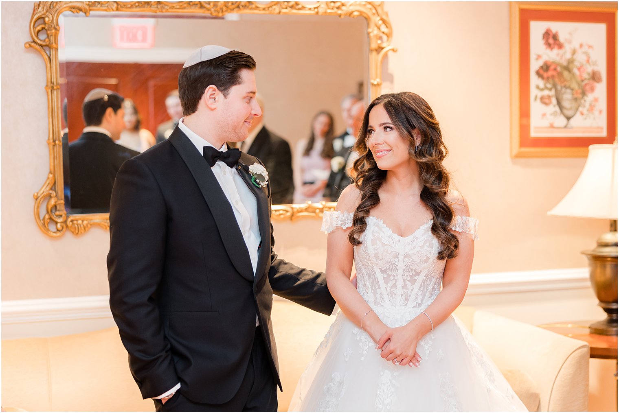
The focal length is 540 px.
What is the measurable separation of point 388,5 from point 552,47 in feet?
3.90

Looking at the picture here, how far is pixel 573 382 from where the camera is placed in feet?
9.24

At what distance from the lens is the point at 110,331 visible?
10.1 feet

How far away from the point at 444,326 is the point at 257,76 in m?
1.87

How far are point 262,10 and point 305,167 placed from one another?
3.21ft

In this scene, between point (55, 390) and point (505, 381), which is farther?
point (55, 390)

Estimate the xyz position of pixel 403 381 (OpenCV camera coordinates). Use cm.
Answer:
(36, 67, 209)

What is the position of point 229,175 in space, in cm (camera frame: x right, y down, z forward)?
(-29, -12, 200)

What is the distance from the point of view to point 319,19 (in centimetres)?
334

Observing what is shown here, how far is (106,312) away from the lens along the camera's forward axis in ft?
10.6

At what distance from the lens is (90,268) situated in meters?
3.21

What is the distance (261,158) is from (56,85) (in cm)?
122

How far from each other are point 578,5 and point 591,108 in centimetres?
71

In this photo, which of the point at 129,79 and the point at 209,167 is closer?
the point at 209,167

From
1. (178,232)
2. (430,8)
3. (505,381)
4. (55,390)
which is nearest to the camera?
(178,232)

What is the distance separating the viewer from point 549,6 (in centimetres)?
368

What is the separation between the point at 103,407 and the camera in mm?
2885

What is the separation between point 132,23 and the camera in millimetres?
3131

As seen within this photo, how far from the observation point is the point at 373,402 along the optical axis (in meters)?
2.05

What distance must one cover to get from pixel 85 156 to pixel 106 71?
0.50 m

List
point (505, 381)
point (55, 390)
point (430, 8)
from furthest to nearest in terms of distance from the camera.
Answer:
point (430, 8)
point (55, 390)
point (505, 381)

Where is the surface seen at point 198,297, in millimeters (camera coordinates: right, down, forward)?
(-372, 306, 1823)

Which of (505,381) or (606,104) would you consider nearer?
(505,381)
